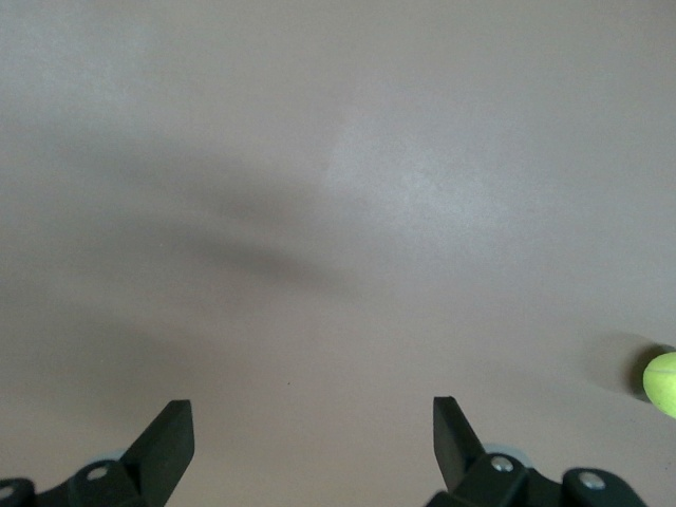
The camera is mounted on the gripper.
The surface at (x=321, y=364) is at a depth of 17.2 in.
Relative to the camera, the surface at (x=408, y=164) sits at a depth of 15.8 in.
The surface at (x=408, y=164) and the surface at (x=433, y=473) sit about 13.4 in from each other.
The vector from the surface at (x=120, y=382) to the surface at (x=247, y=350) has a length of 5.8 in.
